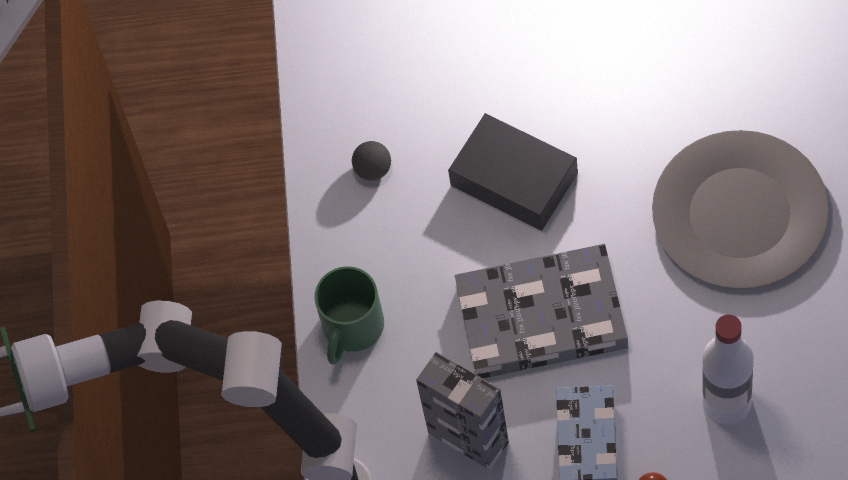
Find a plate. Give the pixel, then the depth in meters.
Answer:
(740,209), 3.774 meters

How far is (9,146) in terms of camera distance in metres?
4.71

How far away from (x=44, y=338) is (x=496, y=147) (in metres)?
0.67

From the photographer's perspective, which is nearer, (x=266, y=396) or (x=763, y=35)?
(x=266, y=396)

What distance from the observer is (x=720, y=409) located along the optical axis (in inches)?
142.35

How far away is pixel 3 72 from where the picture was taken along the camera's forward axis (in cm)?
476.8

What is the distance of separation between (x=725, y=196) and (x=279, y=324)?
98.2 centimetres

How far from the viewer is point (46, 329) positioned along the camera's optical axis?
14.989 ft

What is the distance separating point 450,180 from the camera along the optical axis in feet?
12.50

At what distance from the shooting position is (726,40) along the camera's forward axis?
152.86 inches

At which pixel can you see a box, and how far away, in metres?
[463, 410], 3.519 metres

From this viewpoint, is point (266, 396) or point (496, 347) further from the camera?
point (496, 347)

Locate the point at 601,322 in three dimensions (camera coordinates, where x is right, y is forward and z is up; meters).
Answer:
(0.218, 3.693, -0.102)

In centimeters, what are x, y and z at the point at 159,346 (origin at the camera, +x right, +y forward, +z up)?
(-30.5, 345.9, -12.3)

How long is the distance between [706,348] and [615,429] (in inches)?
7.48

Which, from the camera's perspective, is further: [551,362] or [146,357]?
[551,362]

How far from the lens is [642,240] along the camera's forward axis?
3771 mm

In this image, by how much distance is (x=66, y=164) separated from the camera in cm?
368.5

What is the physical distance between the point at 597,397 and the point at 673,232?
10.52 inches
